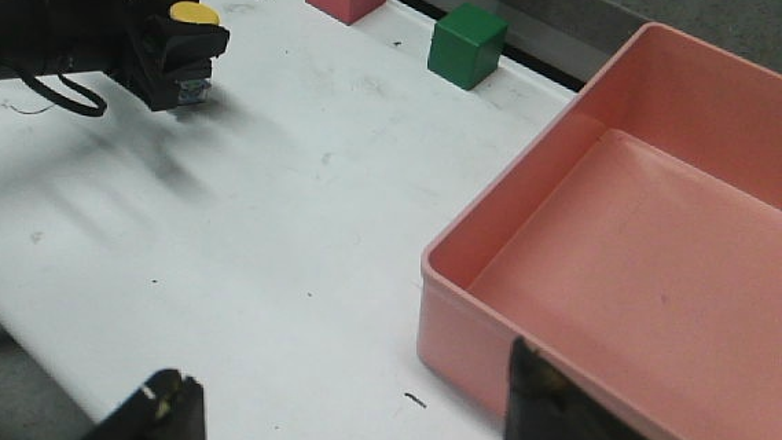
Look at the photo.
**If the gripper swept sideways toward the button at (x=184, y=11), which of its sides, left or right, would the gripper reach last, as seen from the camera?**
Left.

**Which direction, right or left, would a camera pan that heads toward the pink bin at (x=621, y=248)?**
Right.

